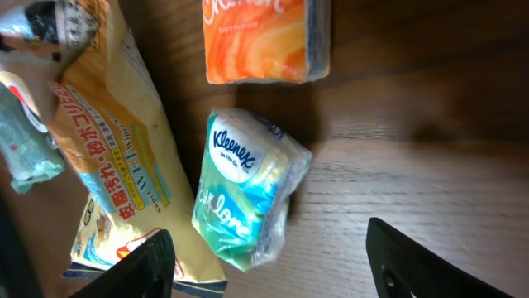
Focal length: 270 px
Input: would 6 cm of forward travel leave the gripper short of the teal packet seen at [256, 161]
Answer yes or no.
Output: no
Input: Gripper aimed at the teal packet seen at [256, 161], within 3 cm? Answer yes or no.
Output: yes
